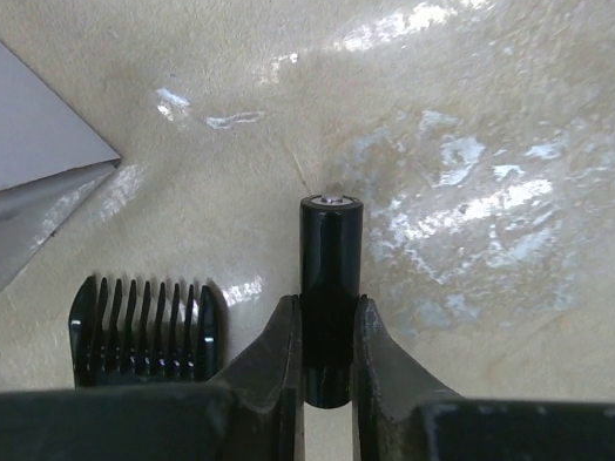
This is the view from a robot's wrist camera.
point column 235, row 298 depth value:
15.8 centimeters
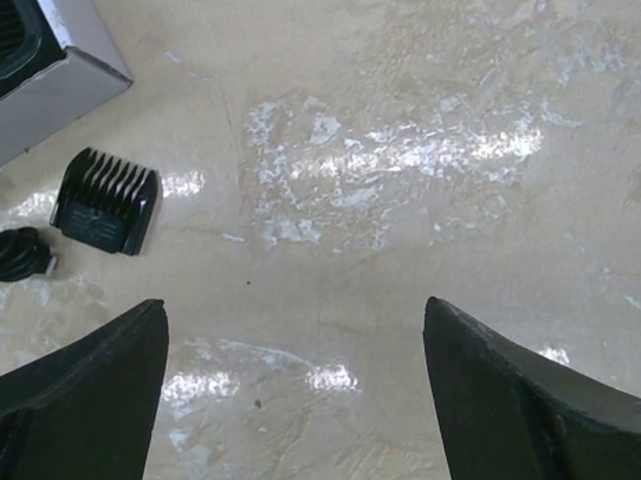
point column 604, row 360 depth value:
26.7 centimeters
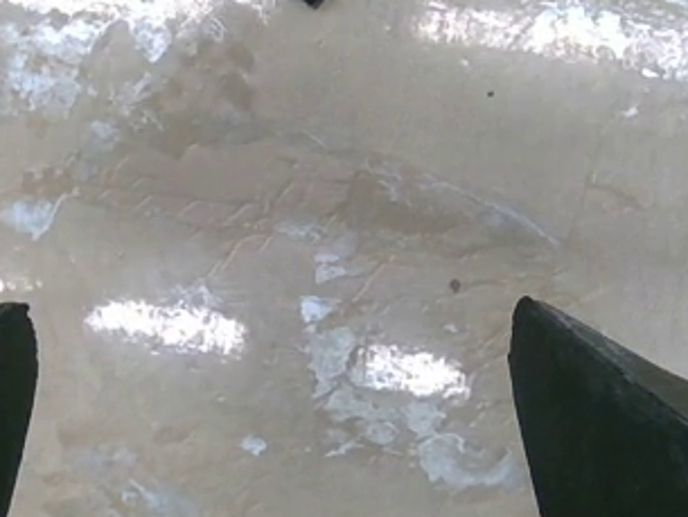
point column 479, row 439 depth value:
30.4 centimeters
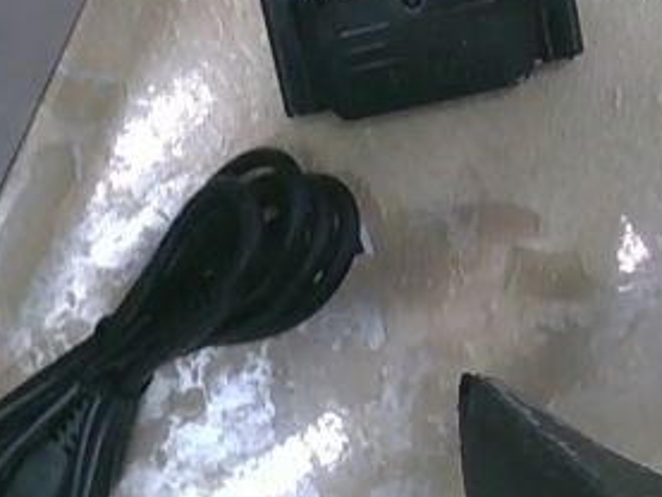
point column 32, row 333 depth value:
18.7 centimeters
